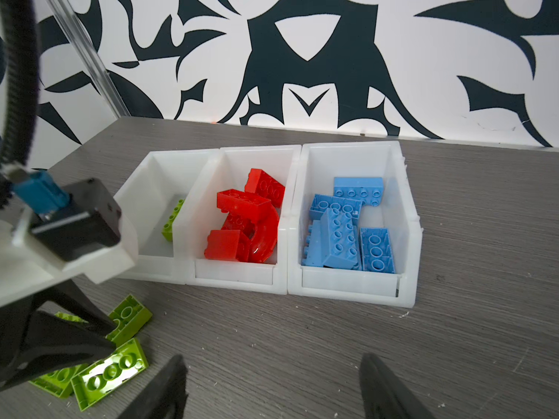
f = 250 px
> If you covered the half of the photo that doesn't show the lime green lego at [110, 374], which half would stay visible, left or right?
left
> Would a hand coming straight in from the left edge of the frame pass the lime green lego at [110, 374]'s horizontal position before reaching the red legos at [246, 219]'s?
yes
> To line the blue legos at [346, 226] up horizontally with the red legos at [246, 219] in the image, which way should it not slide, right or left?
right
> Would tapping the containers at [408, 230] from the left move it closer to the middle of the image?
no
